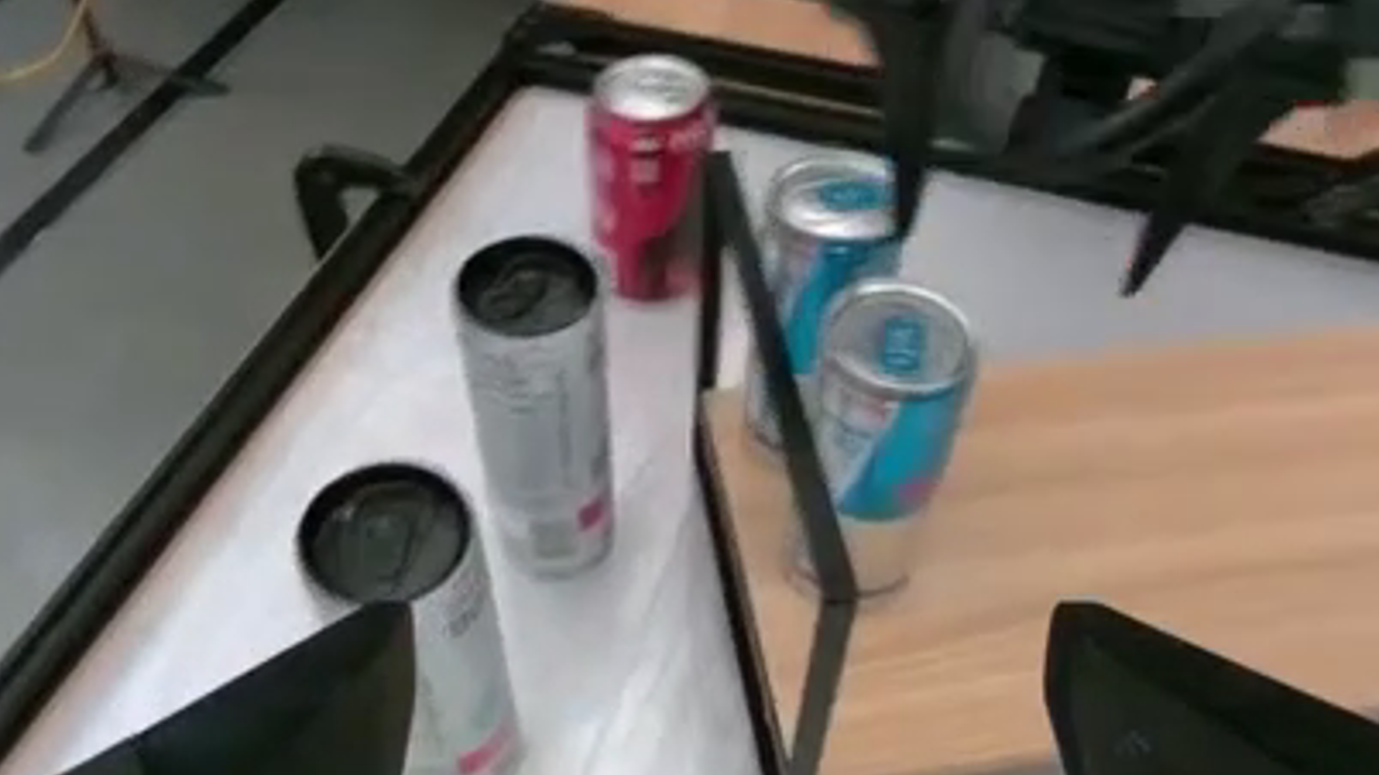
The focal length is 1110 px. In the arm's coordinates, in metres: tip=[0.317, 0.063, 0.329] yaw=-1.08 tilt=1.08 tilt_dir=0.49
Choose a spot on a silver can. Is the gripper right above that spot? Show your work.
Silver can: pixel (529, 303)
Where the gripper would land: below the picture
Error right in the picture ≈ -0.044 m
Error up in the picture ≈ 0.256 m
Picture right, in the arm's axes = (cos(yaw), sin(yaw)) = (cos(-1.08), sin(-1.08)) = (0.471, -0.882)
Picture up, in the arm's axes = (-sin(yaw), cos(yaw)) = (0.882, 0.471)
Move = error right × picture right + error up × picture up = -0.044 × (0.471, -0.882) + 0.256 × (0.882, 0.471) = (0.205, 0.159) m
New position = tip + move = (0.317, 0.063) + (0.205, 0.159) = (0.522, 0.222) m
Length of the move = √(0.205² + 0.159²) = 0.259 m
Lined up (within 0.02 m)? 0.259 ≥ 0.02, so no
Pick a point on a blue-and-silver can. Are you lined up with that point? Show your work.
Blue-and-silver can: pixel (897, 372)
Where the gripper would land: below the picture
Error right in the picture ≈ 0.080 m
Error up in the picture ≈ 0.200 m
Picture right, in the arm's axes = (cos(yaw), sin(yaw)) = (cos(-1.08), sin(-1.08)) = (0.471, -0.882)
Picture up, in the arm's axes = (-sin(yaw), cos(yaw)) = (0.882, 0.471)
Move = error right × picture right + error up × picture up = 0.080 × (0.471, -0.882) + 0.200 × (0.882, 0.471) = (0.214, 0.024) m
New position = tip + move = (0.317, 0.063) + (0.214, 0.024) = (0.531, 0.087) m
Length of the move = √(0.214² + 0.024²) = 0.215 m
Lined up (within 0.02 m)? 0.215 ≥ 0.02, so no
